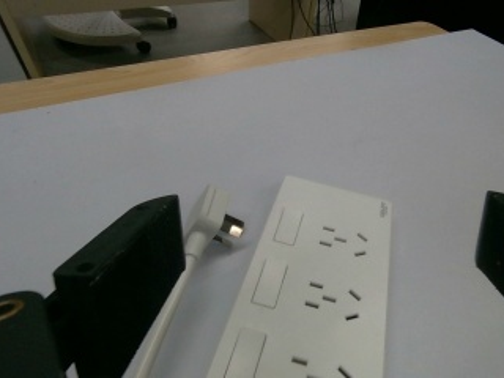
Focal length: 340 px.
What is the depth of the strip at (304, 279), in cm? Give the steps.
Actual size ≈ 8.6 cm
Edges: (247, 277), (388, 284)
Apparent size = √((388 − 247)² + (284 − 277)²) = 141 px
Depth = focal length × actual size / apparent size = 340 × 8.6 / 141 = 20.7 cm
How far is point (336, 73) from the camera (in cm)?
44.2
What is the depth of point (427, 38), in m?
0.566
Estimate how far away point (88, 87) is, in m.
0.386
